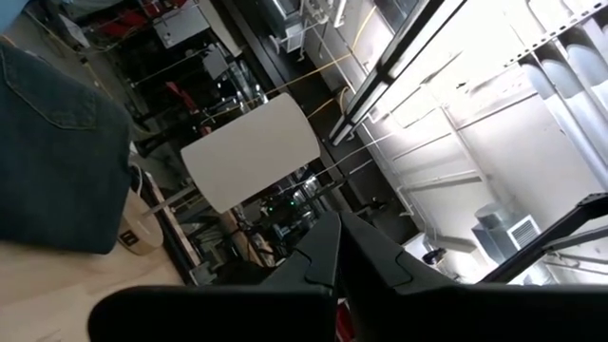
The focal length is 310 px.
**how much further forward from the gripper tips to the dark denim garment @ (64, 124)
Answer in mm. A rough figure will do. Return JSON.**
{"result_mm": 282}

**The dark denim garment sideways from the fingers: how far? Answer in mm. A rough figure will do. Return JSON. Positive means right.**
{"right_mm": -316}

